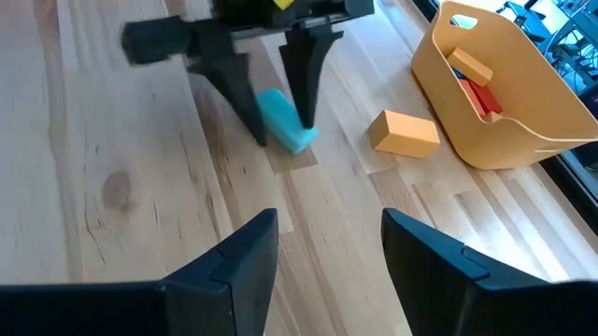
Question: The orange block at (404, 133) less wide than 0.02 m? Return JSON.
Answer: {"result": false}

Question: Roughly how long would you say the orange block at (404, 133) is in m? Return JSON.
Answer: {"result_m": 0.069}

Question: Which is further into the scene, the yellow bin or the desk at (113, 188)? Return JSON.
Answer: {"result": "yellow bin"}

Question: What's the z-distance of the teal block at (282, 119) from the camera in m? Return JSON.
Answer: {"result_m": 0.254}

